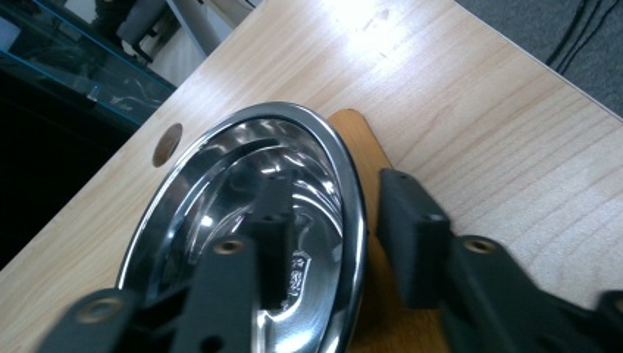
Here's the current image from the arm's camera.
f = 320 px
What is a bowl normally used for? A bowl is normally used for holding or mixing food.
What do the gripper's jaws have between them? The rim of a shiny metal bowl is between the gripper's jaws.
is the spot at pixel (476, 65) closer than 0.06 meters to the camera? Nope
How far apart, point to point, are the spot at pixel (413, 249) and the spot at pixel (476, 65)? ~0.108 meters
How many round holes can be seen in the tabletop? There is one round hole in the tabletop.
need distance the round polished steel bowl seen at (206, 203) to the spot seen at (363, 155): ~0.100 meters
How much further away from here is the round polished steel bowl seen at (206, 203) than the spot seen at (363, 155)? ~0.038 meters
